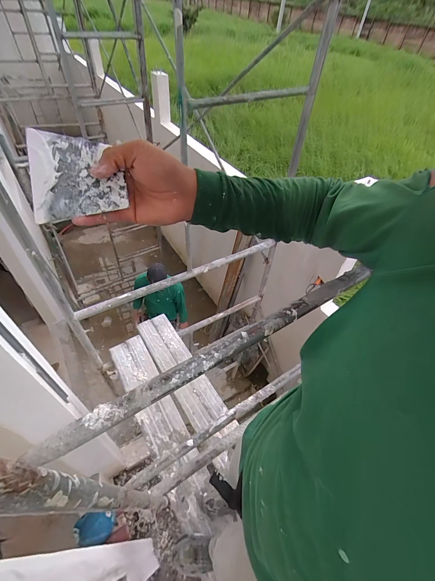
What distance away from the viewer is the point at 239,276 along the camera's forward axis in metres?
2.848

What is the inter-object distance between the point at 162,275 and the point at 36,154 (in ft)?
6.397

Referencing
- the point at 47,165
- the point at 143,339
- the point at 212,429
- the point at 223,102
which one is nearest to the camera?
the point at 47,165

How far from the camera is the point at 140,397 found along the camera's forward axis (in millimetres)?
280

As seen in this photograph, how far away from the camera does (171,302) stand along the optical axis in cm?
268.4

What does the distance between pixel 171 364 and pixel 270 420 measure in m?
1.278

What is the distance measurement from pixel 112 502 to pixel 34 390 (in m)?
0.876

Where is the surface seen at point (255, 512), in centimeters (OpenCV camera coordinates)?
(4.8, 28.0, 33.4)

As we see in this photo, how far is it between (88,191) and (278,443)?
0.374m

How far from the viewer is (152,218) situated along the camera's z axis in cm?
32.8

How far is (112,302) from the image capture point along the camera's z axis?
1283 millimetres

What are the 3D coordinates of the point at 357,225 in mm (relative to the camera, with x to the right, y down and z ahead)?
(158, -73, 297)

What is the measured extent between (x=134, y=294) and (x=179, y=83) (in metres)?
0.894

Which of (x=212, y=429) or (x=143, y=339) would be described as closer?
(x=212, y=429)

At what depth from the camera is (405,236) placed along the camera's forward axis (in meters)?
0.228

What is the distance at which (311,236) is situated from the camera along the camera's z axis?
1.373 feet

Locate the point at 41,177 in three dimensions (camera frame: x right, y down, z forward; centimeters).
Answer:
(-18.8, -12.1, 28.2)

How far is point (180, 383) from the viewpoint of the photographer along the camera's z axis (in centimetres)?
29.7

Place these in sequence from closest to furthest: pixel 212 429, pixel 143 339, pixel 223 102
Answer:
pixel 212 429, pixel 223 102, pixel 143 339

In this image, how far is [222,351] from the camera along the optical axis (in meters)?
0.320

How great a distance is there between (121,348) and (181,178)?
1515 mm

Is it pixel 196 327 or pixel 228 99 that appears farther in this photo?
pixel 196 327

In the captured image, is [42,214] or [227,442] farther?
[227,442]
